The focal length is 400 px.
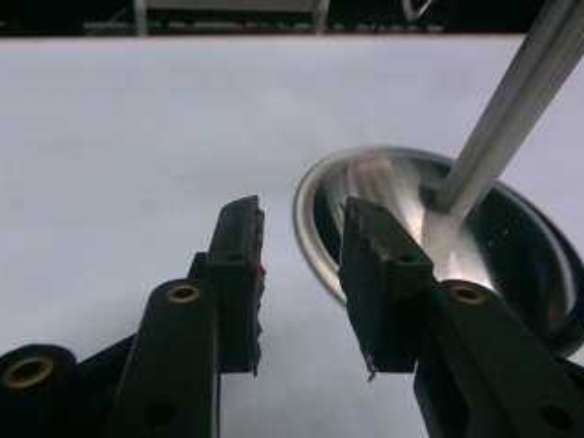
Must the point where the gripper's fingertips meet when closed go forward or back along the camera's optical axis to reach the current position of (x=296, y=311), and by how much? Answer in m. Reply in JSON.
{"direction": "forward", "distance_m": 0.047}

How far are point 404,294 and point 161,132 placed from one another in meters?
0.196

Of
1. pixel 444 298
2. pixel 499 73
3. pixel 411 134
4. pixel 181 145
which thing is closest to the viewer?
pixel 444 298

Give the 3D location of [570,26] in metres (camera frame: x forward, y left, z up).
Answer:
(0.134, -0.090, 0.062)

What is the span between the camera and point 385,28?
228.6 cm

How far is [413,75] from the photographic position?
35.9 centimetres

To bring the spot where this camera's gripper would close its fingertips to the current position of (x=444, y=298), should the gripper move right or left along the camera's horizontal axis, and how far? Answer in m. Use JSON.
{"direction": "right", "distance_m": 0.024}

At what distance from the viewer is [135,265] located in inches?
6.32

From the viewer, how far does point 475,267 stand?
0.189 metres

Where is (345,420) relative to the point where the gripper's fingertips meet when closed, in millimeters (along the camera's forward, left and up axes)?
(20, -16, -65)

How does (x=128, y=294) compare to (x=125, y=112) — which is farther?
(x=125, y=112)

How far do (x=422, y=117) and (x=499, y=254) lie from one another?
5.55 inches

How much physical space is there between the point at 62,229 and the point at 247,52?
233mm

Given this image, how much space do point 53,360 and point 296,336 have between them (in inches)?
4.17

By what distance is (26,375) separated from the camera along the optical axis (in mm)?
53

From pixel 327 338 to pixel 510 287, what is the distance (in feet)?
0.302

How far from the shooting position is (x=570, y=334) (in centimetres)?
17.4

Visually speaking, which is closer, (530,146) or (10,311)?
(10,311)

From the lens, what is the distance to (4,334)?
130 millimetres

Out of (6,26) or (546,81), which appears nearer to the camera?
(546,81)

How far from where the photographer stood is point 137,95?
10.13 inches

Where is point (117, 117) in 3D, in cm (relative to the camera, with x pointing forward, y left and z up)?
(23.5, 10.7, 6.2)

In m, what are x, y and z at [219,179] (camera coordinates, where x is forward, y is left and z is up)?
(0.210, 0.039, 0.021)

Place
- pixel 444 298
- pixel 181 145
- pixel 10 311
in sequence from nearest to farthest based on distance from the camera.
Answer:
pixel 444 298, pixel 10 311, pixel 181 145

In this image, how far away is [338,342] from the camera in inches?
6.01

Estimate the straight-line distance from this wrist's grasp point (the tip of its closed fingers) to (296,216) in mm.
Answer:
85

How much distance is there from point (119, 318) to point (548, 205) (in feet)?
0.803
